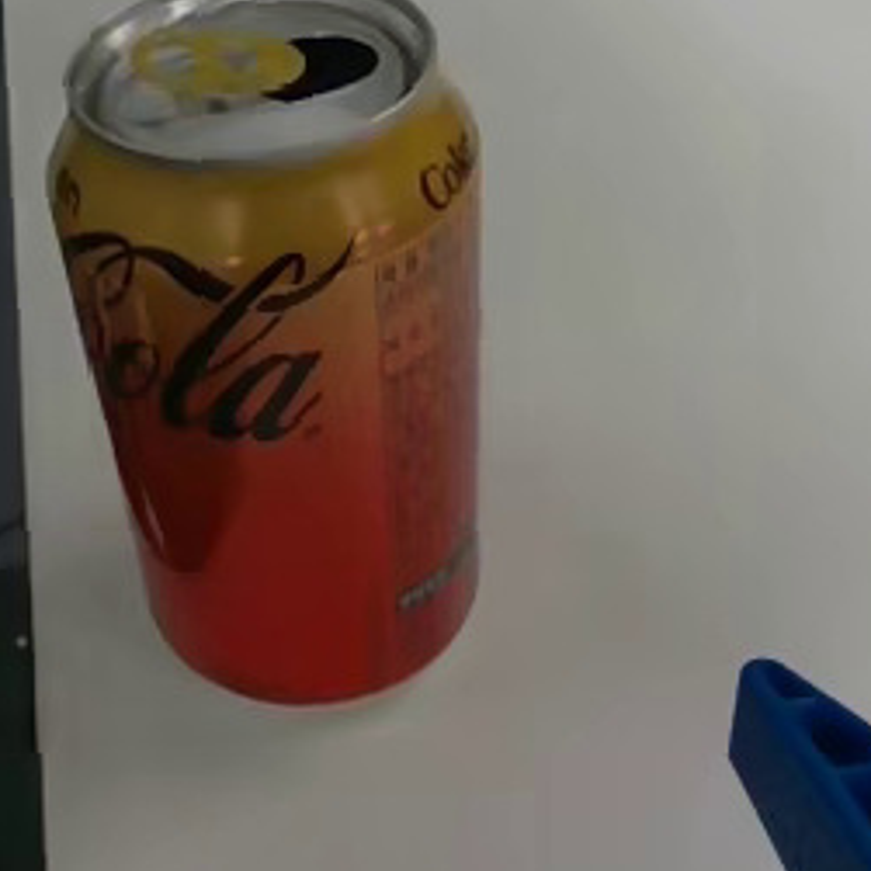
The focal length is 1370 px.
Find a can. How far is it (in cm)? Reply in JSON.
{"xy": [272, 251], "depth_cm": 18.1}
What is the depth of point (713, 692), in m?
0.249
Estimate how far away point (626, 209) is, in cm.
36.3
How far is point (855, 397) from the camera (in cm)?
30.3
